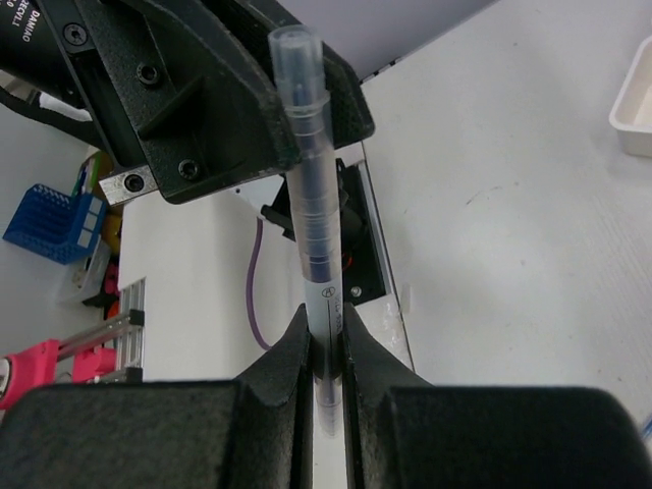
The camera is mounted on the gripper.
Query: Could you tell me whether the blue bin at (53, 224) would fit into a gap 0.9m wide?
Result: Yep
